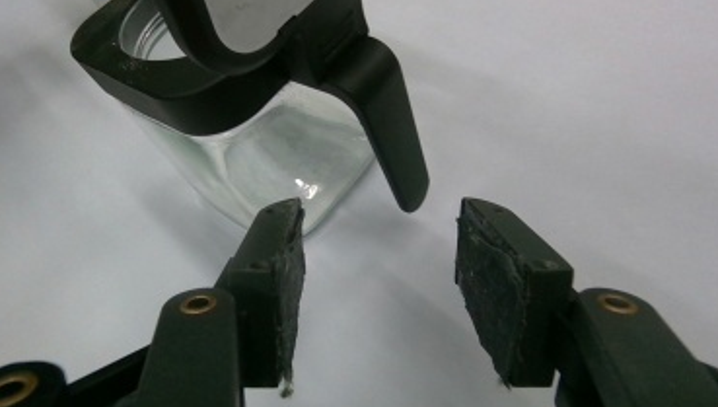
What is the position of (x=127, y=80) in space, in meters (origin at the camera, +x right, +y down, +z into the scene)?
(-0.062, -0.033, 0.111)

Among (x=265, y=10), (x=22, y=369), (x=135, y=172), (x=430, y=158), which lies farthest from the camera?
(x=135, y=172)

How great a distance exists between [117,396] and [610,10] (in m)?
0.248

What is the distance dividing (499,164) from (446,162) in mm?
21

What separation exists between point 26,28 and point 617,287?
1.407 feet

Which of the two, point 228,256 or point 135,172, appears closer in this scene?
point 228,256

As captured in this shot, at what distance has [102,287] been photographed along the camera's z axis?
175 millimetres

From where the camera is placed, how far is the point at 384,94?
11.2 cm

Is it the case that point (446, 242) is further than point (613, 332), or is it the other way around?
point (446, 242)

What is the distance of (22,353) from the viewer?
16.4 centimetres

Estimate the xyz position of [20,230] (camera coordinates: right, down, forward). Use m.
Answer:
(-0.168, 0.013, 0.203)

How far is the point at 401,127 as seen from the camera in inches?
4.85

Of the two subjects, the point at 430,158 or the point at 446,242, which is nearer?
the point at 446,242

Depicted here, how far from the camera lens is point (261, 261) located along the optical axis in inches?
2.87

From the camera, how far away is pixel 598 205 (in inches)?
6.02

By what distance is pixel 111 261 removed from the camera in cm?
18.1

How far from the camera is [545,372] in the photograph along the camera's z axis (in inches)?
2.97

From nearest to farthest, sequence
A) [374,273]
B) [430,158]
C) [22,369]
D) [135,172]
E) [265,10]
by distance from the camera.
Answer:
[22,369], [265,10], [374,273], [430,158], [135,172]

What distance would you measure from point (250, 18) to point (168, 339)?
56 mm

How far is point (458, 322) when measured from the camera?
0.139 metres

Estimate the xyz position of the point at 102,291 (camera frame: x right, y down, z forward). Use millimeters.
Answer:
(-108, 37, 174)

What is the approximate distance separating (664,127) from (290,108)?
0.528 feet

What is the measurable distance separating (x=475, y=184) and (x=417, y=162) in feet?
0.136
